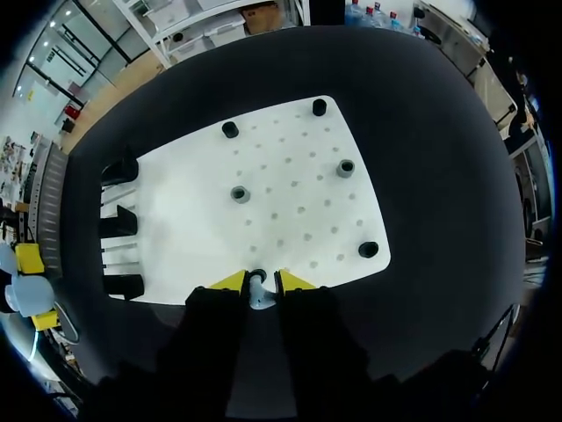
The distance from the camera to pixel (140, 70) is 147.1 cm.
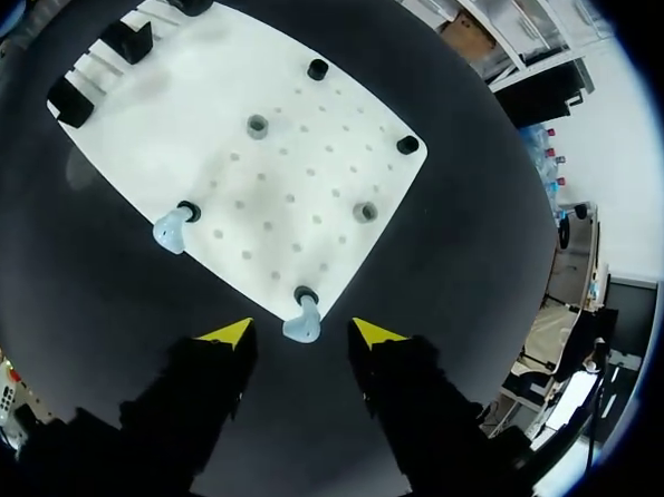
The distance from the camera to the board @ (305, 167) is 13.2 cm.
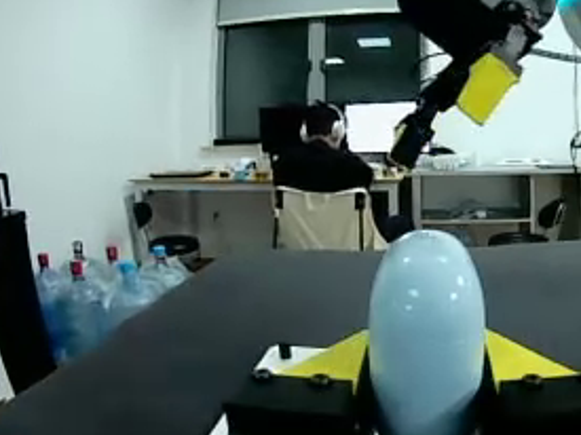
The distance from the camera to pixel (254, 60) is 313.9 cm.
